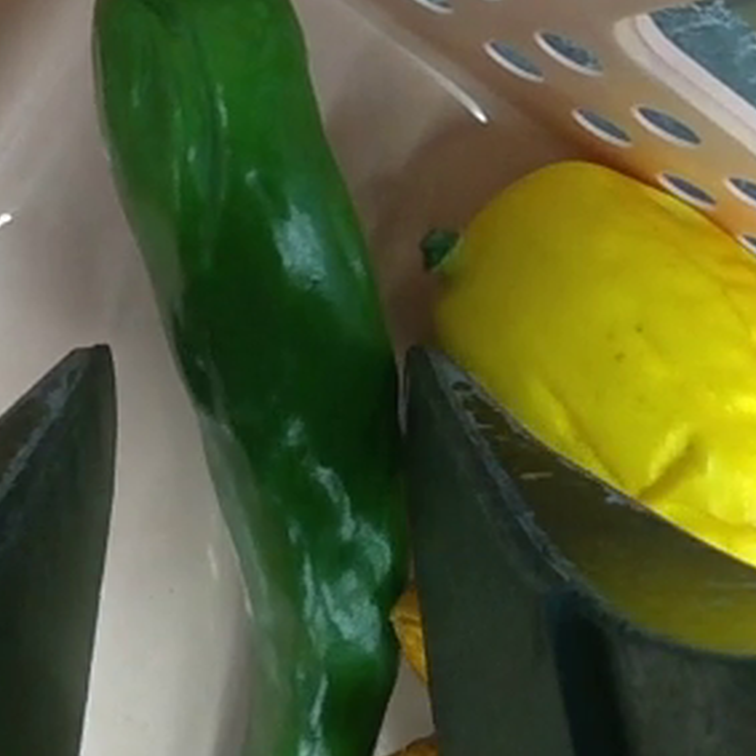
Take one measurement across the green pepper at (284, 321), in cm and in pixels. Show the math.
Physical span ≈ 2.4 cm
Edges: (171, 337), (380, 308)
Apparent span = √((380 − 171)² + (337 − 308)²) = 211 px
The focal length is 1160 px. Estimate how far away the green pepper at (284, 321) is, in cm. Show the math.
Depth = focal length × physical span / apparent span = 1160 × 2.4 / 211 = 13.2 cm
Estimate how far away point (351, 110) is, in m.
0.161
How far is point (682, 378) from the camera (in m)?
0.134
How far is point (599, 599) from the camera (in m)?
0.072
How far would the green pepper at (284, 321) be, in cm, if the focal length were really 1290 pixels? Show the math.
Depth = focal length × physical span / apparent span = 1290 × 2.4 / 211 = 14.7 cm
